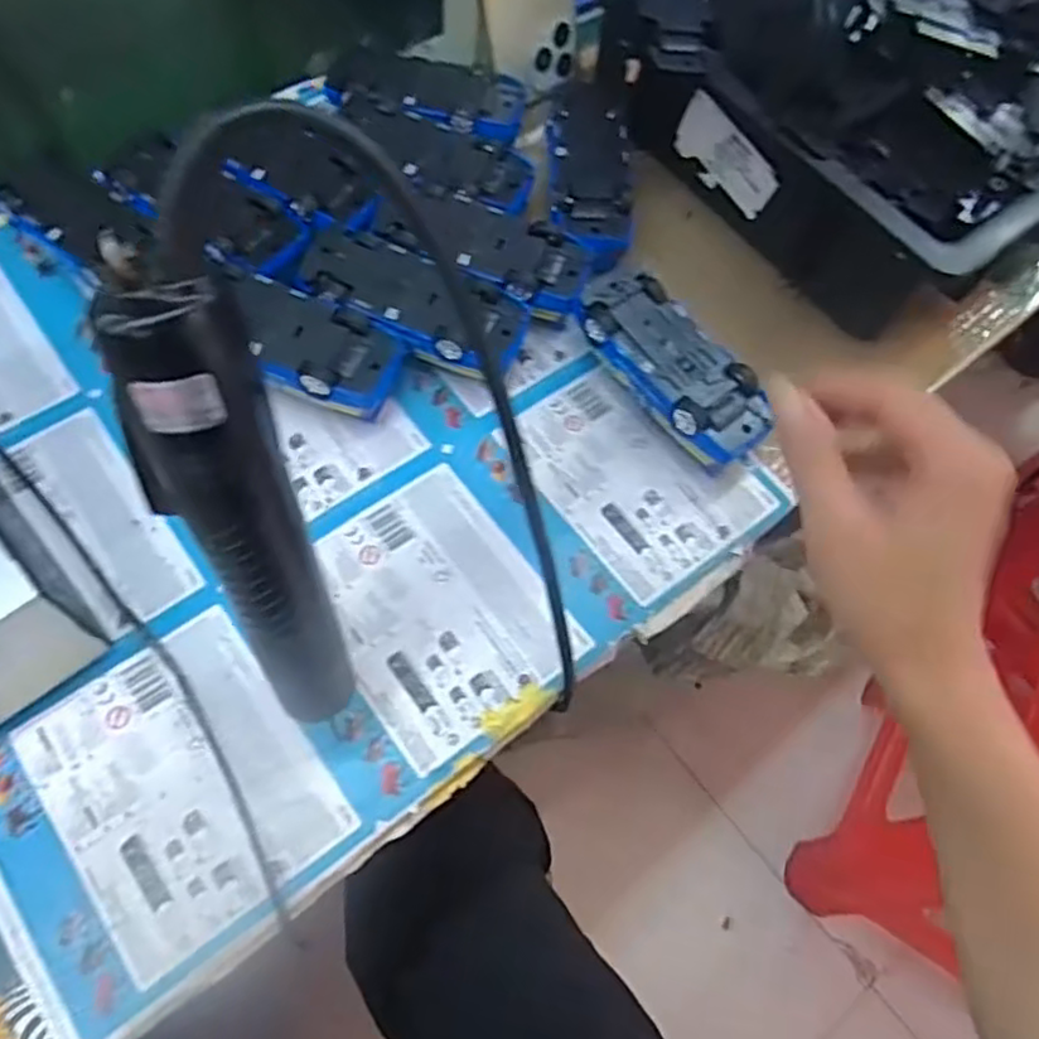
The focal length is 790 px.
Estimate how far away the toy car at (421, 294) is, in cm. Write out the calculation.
Endpoints: (302, 255), (520, 352)
Physical span ~ 13.9 cm
Span in pixels = sqrt((520 - 302)**2 + (352 - 255)**2) = 239 px
Distance = focal length * physical span / span in pixels = 790 * 13.9 / 239 = 45.9 cm
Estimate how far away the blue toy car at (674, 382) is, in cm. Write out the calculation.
Endpoints: (593, 282), (757, 446)
Physical span ~ 13.2 cm
Span in pixels = sqrt((757 - 593)**2 + (446 - 282)**2) = 232 px
Distance = focal length * physical span / span in pixels = 790 * 13.2 / 232 = 44.9 cm
